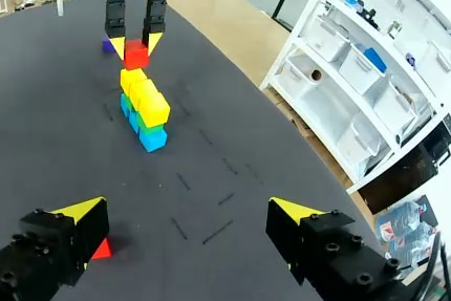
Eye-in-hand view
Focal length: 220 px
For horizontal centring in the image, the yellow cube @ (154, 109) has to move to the right.
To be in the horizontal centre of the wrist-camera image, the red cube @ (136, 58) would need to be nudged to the right.
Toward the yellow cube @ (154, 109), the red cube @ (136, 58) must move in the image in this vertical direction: down.
